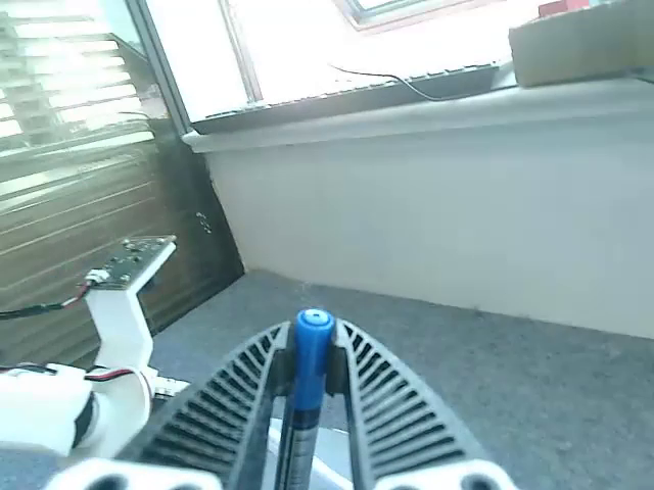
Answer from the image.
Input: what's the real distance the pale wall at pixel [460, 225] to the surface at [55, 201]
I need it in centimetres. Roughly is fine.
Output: It comes to 58 cm.
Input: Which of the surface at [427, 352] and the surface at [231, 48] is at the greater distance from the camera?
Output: The surface at [231, 48] lies farther out.
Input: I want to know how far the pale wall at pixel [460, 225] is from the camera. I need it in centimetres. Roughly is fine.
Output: About 56 cm.
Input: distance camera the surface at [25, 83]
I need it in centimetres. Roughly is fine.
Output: Around 64 cm.
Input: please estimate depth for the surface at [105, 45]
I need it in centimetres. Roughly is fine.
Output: Around 72 cm.
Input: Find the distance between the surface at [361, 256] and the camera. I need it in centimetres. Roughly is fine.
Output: The camera is 69 cm from the surface at [361, 256].
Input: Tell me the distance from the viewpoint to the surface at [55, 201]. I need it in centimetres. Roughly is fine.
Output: I'd say 68 cm.
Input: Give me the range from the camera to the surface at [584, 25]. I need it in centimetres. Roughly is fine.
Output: Roughly 36 cm from the viewpoint.
